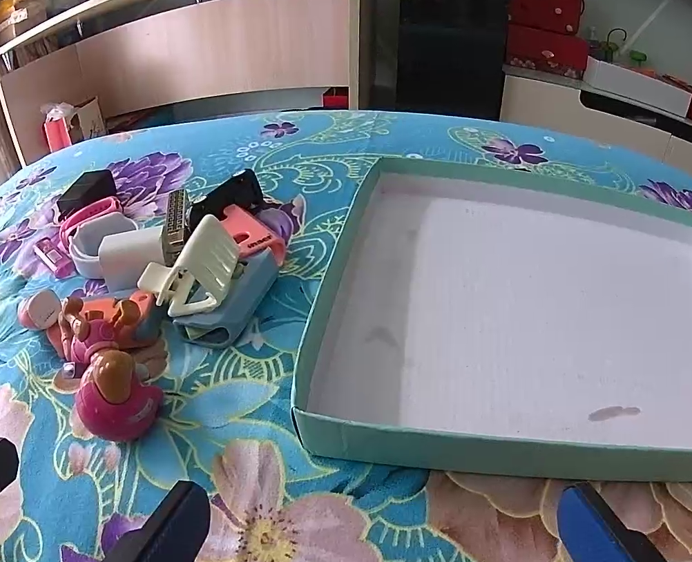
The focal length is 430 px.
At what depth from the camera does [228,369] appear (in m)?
0.200

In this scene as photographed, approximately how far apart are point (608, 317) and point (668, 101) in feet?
4.966

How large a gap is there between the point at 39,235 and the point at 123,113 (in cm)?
154.5

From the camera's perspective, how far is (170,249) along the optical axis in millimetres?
247

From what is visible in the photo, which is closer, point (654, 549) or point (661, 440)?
point (654, 549)

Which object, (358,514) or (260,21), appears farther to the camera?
(260,21)

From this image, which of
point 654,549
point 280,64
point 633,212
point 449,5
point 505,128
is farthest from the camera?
point 280,64

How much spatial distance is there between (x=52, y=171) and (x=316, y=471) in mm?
572

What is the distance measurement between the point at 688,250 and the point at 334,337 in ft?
1.003

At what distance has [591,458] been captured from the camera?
127mm

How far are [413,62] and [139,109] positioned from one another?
1.110 metres

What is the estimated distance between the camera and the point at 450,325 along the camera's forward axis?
0.696ft

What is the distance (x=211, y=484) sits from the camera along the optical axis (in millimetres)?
151

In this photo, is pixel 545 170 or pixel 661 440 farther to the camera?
pixel 545 170

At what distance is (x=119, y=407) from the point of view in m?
0.154

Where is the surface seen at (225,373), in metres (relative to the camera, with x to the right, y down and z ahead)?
(-0.059, 0.043, 0.197)

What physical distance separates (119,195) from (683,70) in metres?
2.054

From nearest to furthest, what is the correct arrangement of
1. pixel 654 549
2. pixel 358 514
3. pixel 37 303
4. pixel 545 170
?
pixel 654 549
pixel 358 514
pixel 37 303
pixel 545 170

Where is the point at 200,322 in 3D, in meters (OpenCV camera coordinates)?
(-0.073, 0.019, 0.204)

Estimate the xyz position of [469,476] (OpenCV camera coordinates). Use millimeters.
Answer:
(49, 76, 149)

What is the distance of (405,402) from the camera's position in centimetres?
17.8

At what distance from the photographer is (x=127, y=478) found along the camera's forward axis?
15.2cm

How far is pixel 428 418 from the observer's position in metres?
0.170
